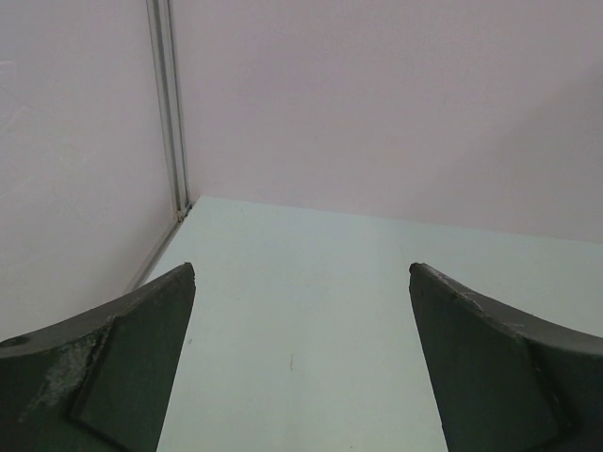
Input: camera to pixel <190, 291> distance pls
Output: approx. 14.7cm
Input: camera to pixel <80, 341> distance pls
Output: approx. 7.5cm
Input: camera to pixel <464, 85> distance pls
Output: approx. 63.4cm
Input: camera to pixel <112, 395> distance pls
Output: approx. 8.7cm
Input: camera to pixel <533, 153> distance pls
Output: approx. 68.7cm
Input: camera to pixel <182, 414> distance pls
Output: approx. 40.6cm
